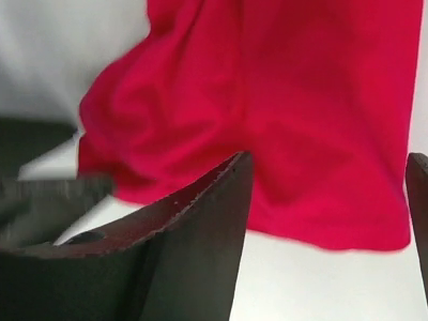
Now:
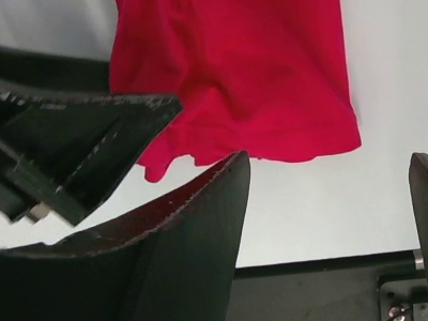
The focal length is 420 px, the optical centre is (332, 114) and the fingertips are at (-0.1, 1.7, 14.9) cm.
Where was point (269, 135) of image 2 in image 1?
[308, 224]
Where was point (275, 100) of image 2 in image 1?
[321, 186]
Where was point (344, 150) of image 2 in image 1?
[391, 248]
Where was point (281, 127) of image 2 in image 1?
[324, 218]
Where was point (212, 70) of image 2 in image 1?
[252, 141]
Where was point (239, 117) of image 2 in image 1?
[276, 200]
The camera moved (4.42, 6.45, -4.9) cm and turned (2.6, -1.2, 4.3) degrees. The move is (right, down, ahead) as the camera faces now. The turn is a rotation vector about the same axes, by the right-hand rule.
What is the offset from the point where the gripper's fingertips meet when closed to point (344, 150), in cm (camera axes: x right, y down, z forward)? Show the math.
In image 1: (391, 248)
Lens distortion: small
Corrected for the turn = (391, 248) rotated by (-2.6, 1.2, -4.3) degrees = (412, 265)
Parallax in y = 265 − 150 = 115 px
Pixels from centre = 265 − 114 = 151 px
Depth = (focal length × move down − pixels from centre × move ahead) / parallax = (420 × 6.45 − 151 × (-4.9)) / 115 = (2709 − (-739.9)) / 115 = 3448.9 / 115 = 30.0 cm
Right of the camera = (x − centre x) × depth / focal length = (344 − 332) × 30.0 / 420 = 0.9 cm
Down from the camera = (y − centre y) × depth / focal length = (150 − 114) × 30.0 / 420 = 2.6 cm
From the fingertips = (right, down, depth) − fingertips = (0.9, 2.6, 30.0) − (-0.1, 1.7, 14.9) = (1.0, 0.9, 15.1) cm
Would the fingertips close on that exact spot? no
